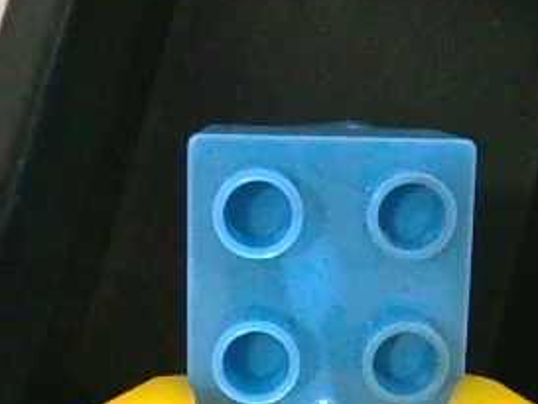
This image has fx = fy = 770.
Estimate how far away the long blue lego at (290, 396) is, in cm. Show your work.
Physical size ≈ 2.8 cm
Edges: (195, 396), (447, 398)
Size in the image = sqrt((447 - 195)^2 + (398 - 396)^2) = 252 px
Distance = focal length * physical size / size in the image = 770 * 2.8 / 252 = 8.6 cm
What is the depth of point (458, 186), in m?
0.083
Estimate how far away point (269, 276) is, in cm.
8.3
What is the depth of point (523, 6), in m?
0.197
